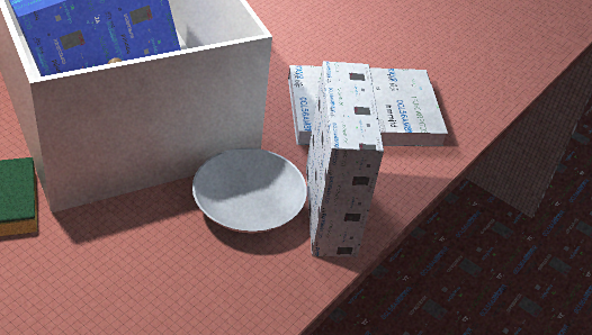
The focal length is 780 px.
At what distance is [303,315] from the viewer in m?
0.966

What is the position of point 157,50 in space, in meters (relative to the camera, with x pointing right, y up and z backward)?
(-0.208, 0.176, -1.169)

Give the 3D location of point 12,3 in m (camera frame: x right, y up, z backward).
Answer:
(-0.379, 0.220, -1.057)

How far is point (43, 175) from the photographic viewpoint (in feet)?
3.327

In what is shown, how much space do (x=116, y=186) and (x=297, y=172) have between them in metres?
0.246

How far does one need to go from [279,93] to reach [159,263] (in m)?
0.386

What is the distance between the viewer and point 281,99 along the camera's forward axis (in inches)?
49.38

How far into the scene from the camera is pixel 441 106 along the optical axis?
4.218 ft

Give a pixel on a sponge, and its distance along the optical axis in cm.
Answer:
[5, 198], 100.9 cm

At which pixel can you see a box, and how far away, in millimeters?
(97, 17), 1089 millimeters

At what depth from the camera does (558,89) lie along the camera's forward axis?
176.9 centimetres

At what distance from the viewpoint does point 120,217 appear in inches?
41.24

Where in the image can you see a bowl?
(249, 190)

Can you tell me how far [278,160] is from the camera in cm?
110.8

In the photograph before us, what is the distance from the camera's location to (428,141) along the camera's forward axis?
120.4 centimetres

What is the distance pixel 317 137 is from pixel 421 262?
93.9 cm
